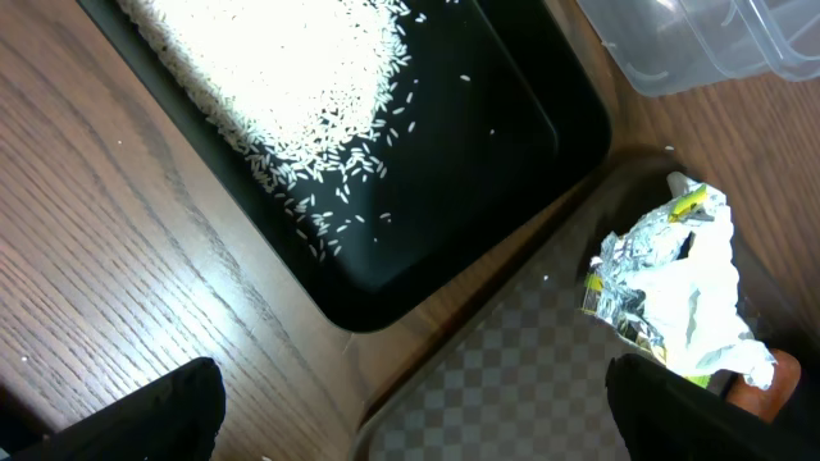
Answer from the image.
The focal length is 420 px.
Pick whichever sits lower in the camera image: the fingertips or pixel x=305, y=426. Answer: Pixel x=305, y=426.
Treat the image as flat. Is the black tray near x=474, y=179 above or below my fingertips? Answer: Above.
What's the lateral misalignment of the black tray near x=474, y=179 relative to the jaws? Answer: Right: 1.5 inches.
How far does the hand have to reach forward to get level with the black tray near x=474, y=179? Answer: 6.8 inches.
